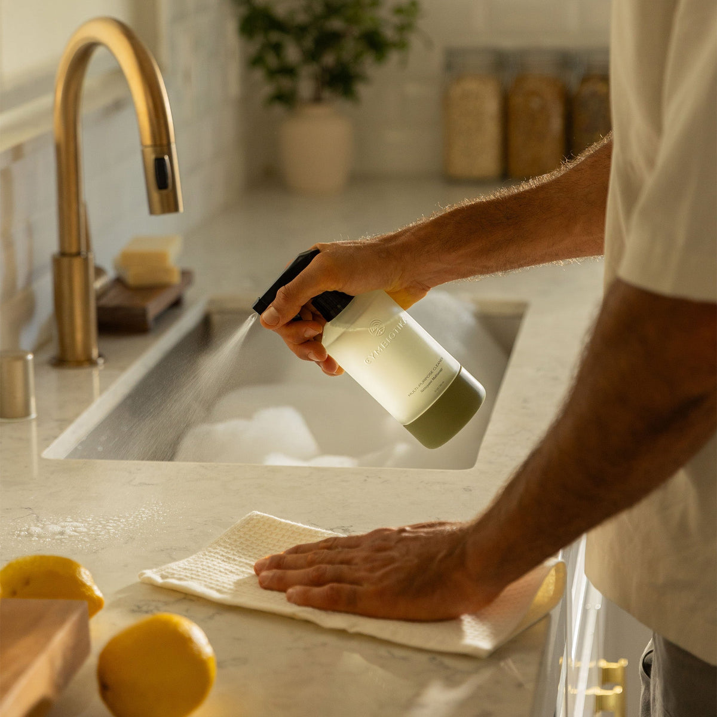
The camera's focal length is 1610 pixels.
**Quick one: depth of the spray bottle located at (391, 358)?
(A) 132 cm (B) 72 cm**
A

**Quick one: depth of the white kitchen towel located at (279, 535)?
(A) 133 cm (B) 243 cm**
A

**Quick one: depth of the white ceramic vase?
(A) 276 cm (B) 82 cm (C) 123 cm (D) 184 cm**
A

